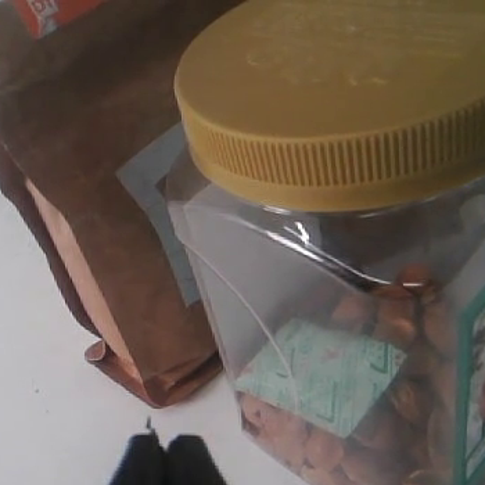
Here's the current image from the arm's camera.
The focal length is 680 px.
the lid horizontal side vs hand: right
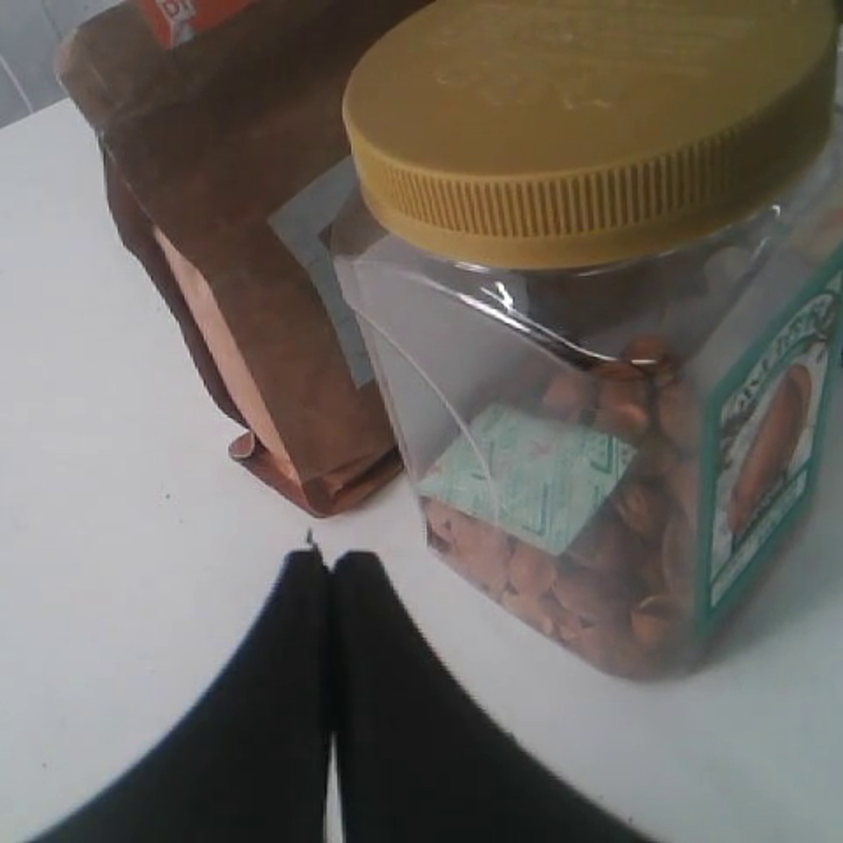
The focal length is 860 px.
the lid horizontal side vs hand: right
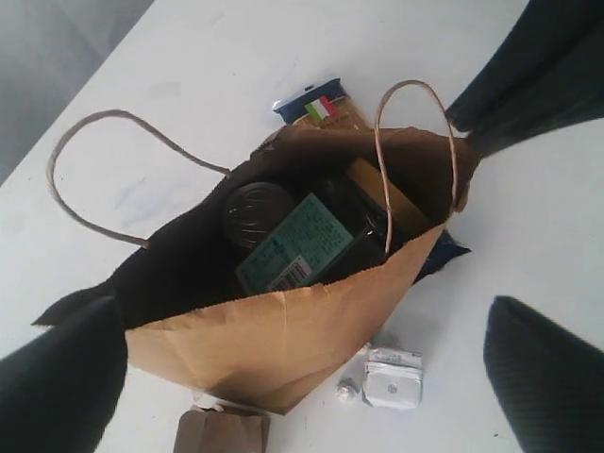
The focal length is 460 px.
the bag seen at <259, 351> horizontal side vs hand: left
